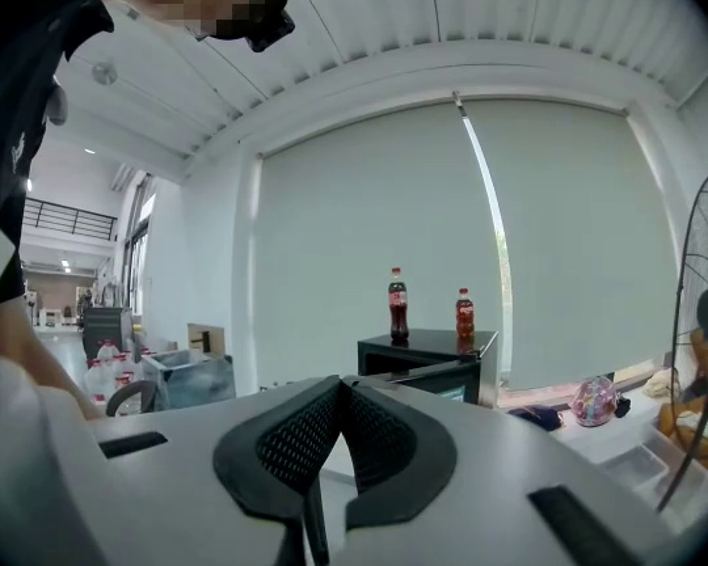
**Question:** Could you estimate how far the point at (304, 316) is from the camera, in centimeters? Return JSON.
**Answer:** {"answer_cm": 129.3}

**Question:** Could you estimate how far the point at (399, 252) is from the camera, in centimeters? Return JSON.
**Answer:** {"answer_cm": 111.3}

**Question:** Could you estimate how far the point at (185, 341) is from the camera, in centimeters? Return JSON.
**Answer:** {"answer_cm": 148.8}

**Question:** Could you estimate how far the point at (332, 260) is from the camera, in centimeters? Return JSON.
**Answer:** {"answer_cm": 124.7}

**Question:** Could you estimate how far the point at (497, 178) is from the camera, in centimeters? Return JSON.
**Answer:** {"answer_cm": 93.6}

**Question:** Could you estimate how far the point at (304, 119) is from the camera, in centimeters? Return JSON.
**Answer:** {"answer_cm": 126.3}

